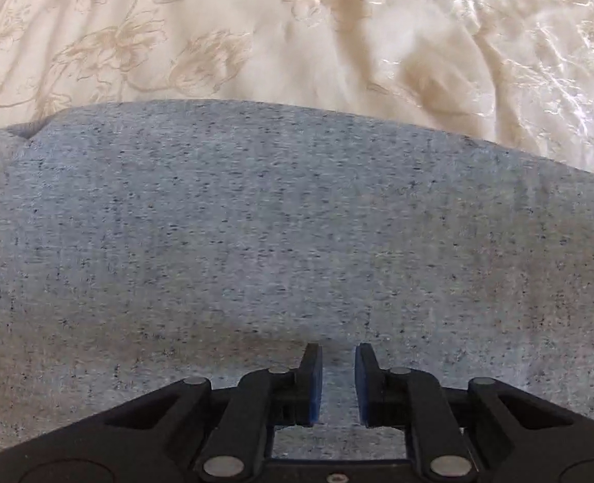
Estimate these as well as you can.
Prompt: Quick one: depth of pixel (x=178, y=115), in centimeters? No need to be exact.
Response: 22

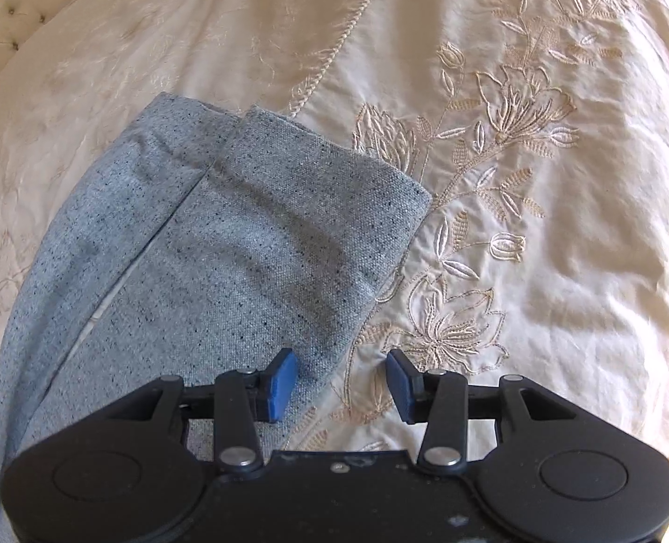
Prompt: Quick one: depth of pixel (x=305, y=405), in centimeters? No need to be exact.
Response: 17

